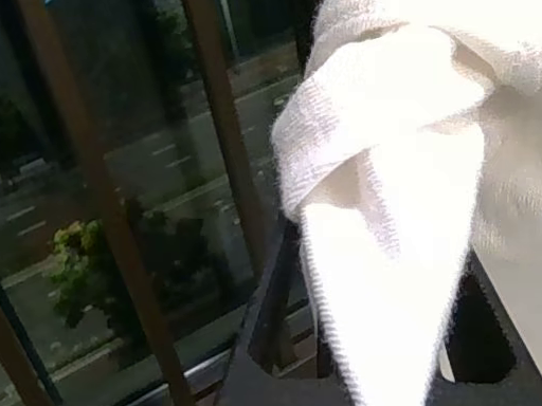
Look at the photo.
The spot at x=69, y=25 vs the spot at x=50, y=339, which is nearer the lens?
The spot at x=69, y=25
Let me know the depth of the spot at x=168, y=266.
71.5 cm
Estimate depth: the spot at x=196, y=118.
66.6 cm
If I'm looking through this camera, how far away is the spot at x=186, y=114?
66.0 cm
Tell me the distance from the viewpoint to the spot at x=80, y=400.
71.9 cm
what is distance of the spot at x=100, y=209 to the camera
62.9 cm
